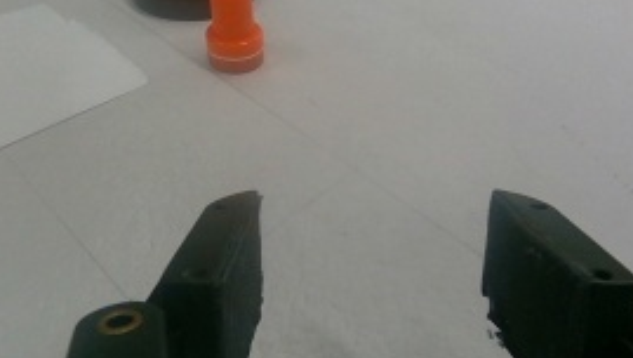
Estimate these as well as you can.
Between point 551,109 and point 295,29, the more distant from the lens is point 295,29.
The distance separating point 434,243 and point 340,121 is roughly 7.0 cm.
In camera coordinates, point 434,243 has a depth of 17.1 cm.
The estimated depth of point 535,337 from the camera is 8.0 cm.
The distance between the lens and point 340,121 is 21.6 cm.
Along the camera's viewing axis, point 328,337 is 14.6 cm out.
